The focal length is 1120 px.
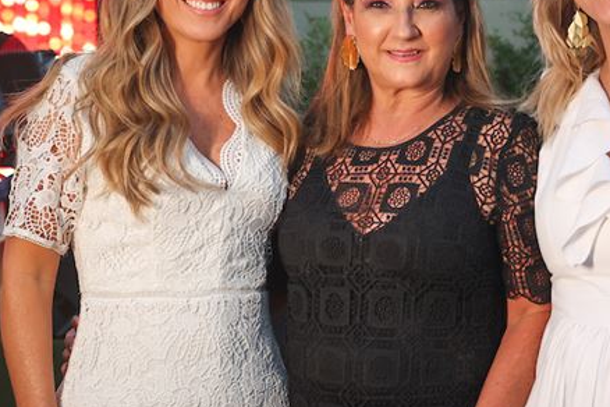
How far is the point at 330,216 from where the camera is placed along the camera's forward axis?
2.20m

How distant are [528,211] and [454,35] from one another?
1.37ft

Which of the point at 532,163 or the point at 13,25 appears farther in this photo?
the point at 13,25

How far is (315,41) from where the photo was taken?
7.95m

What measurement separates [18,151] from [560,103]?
1.06 metres

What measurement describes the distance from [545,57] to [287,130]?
559 millimetres

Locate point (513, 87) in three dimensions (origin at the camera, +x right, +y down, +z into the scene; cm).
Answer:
(144, -81, 768)

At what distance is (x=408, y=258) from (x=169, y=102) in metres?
0.58

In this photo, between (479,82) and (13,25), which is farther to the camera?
(13,25)

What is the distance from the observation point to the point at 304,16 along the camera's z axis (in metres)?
8.32

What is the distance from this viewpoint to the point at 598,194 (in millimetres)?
1932

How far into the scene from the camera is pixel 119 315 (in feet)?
7.09

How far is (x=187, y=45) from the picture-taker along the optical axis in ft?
7.82

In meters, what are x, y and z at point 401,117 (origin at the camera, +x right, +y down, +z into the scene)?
(0.20, -0.18, 2.30)

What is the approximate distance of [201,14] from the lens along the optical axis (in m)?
2.29

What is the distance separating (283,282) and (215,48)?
52 cm

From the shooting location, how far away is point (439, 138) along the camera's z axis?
7.20ft

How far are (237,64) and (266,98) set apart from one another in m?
0.13

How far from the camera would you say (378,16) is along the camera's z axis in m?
2.27

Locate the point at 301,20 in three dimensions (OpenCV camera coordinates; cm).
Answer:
(-2, -137, 845)

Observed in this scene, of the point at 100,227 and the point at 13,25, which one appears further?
the point at 13,25
